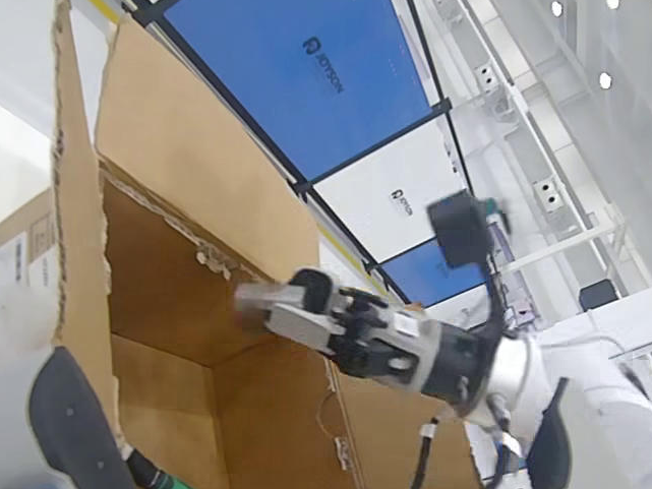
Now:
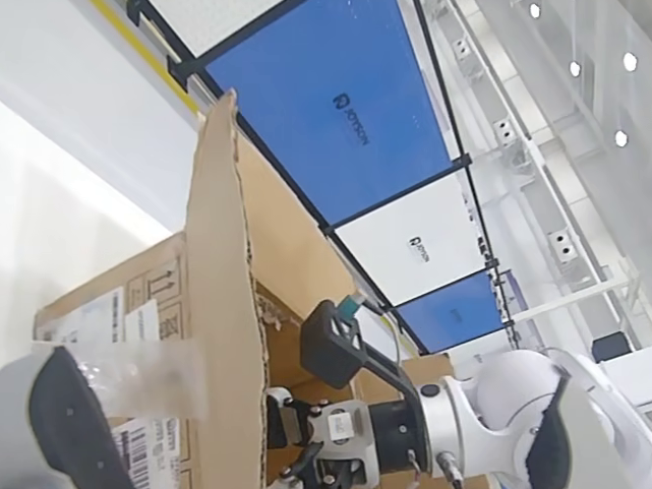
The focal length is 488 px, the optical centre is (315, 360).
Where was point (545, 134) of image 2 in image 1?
[528, 79]
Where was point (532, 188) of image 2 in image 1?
[516, 136]
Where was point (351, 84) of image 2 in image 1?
[321, 28]
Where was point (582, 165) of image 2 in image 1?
[566, 109]
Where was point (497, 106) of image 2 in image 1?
[478, 51]
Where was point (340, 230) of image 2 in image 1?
[319, 186]
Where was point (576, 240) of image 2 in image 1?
[561, 188]
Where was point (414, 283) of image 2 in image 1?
[398, 237]
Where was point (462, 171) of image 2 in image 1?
[442, 118]
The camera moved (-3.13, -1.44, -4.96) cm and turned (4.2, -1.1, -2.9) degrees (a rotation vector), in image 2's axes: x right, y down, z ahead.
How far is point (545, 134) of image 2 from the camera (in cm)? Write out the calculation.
Match in image 1: (528, 79)
Lens distortion: too large to triangulate
Depth ≈ 653.7 cm
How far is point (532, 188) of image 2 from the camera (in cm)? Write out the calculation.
Match in image 1: (516, 136)
Lens distortion: small
Without the rotation = (516, 136) rotated by (-4.2, 1.1, 2.9) degrees = (531, 187)
Disparity in x = 531 − 532 = -1 px, too small to triangulate
Depth ≈ 624.9 cm
